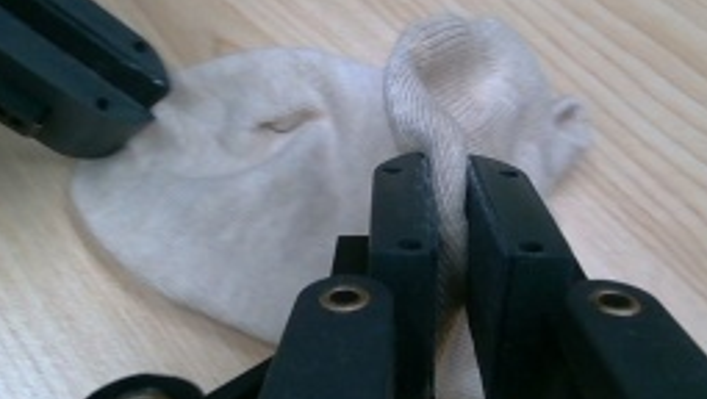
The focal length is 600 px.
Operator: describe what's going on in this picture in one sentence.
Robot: black robot gripper jaws are pinching a fold of a light beige sock on a pale wood-grain surface, with another black gripper part at the upper left.
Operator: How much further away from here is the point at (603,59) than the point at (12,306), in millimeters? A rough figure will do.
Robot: 46 mm
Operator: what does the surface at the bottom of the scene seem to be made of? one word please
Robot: wood
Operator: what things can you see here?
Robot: there's a pale beige sock, black gripper jaws and a light wooden surface.
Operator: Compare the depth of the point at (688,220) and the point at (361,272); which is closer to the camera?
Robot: The point at (361,272)
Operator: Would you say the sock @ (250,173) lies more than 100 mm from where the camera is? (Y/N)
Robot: Y
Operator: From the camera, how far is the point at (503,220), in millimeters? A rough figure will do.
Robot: 82 mm
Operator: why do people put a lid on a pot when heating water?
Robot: a lid keeps the heat in so the water boils faster.
